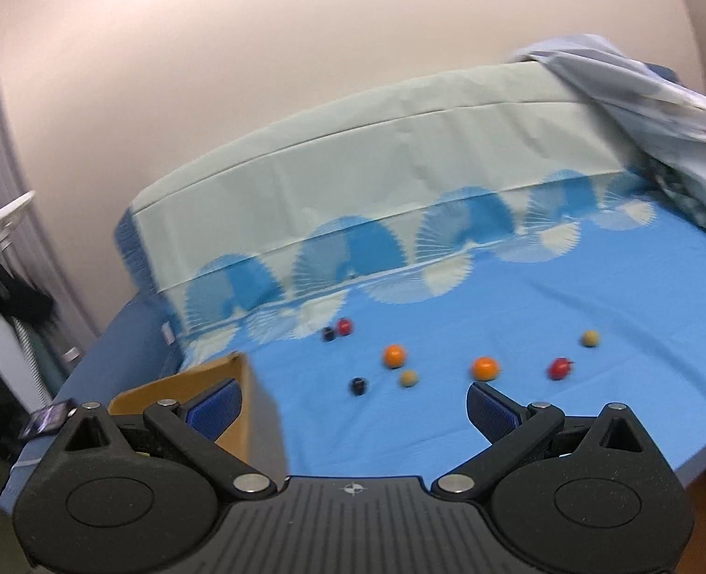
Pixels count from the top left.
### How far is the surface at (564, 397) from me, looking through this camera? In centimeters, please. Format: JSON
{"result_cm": 39.8}

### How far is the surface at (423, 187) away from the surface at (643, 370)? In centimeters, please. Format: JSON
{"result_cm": 60.1}

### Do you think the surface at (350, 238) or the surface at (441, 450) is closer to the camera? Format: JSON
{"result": "surface at (441, 450)"}

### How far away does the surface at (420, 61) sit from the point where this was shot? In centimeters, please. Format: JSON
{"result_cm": 80.5}

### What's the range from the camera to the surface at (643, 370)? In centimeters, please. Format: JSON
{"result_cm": 36.4}

